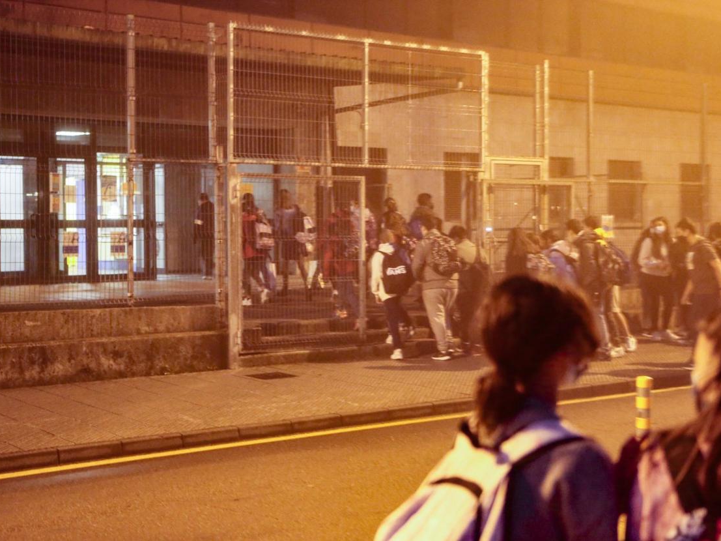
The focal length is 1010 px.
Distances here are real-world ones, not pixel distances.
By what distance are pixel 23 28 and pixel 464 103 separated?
7.08 metres

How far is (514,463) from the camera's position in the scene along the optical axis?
2.07 metres

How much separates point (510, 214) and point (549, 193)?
0.98 metres

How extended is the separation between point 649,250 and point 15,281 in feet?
32.2

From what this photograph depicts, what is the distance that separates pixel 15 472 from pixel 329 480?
262 cm

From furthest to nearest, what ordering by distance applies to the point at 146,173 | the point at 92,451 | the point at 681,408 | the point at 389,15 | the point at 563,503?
1. the point at 389,15
2. the point at 146,173
3. the point at 681,408
4. the point at 92,451
5. the point at 563,503

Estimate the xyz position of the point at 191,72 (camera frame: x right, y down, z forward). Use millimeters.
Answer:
(-2951, -3456, 17663)

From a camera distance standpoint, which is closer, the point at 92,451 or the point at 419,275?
the point at 92,451

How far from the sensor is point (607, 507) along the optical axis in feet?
6.86

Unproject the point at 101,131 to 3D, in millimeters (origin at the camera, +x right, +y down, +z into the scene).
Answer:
(-3141, -1689, 12320)

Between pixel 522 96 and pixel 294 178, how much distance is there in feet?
39.6

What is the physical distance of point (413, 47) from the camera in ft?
46.8

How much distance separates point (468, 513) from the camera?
2049 millimetres

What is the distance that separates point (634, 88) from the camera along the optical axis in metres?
28.1

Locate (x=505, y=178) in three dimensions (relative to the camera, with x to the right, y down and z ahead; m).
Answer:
(2.25, -1.43, 15.76)

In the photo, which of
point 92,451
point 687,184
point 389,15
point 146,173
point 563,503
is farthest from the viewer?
point 389,15

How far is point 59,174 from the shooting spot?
11.9m

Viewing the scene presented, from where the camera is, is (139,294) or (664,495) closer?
(664,495)

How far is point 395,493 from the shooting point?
23.4 feet

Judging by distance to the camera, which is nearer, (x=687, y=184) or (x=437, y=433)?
(x=437, y=433)

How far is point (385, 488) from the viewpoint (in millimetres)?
7268

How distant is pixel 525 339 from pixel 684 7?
31.1m

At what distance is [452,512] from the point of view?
6.76 feet
